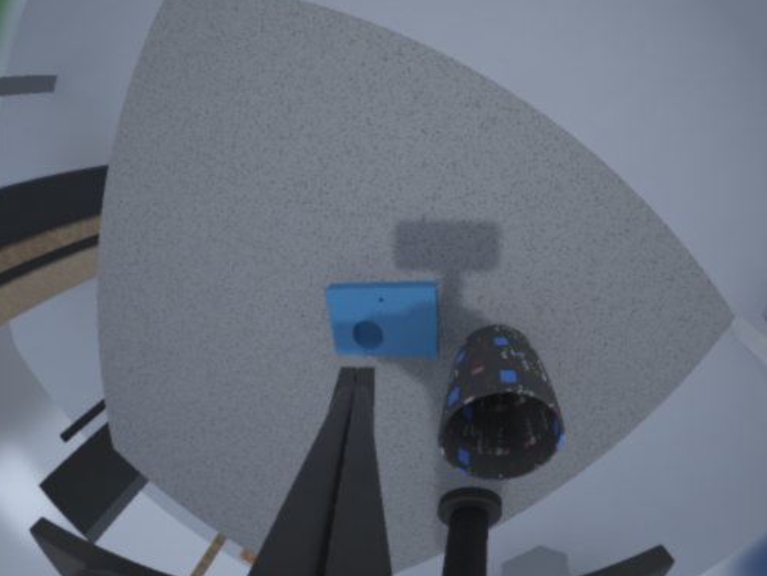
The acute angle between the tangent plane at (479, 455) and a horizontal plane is 89 degrees.
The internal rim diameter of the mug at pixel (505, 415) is 8.6 centimetres.
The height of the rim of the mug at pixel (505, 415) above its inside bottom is 10.2 centimetres.
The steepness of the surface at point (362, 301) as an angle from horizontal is 0 degrees.
